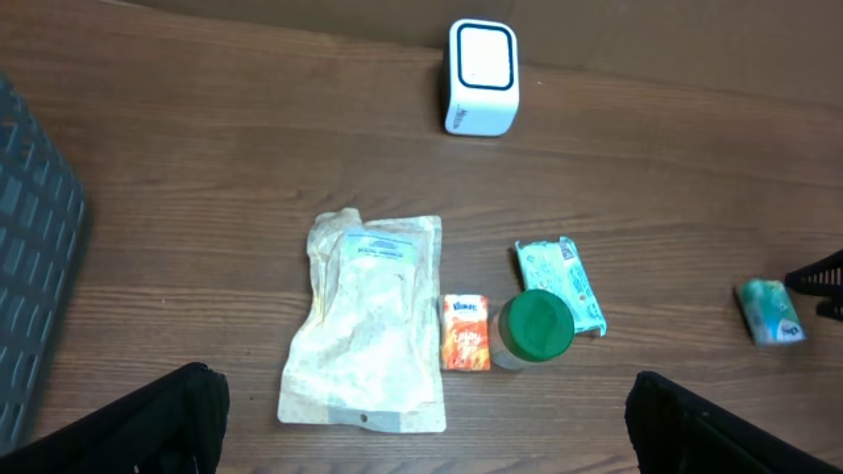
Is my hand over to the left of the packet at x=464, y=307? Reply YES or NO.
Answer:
YES
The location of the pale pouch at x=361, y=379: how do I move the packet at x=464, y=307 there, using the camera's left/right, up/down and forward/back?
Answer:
Left 10.0 cm / down 6.2 cm / back 3.8 cm
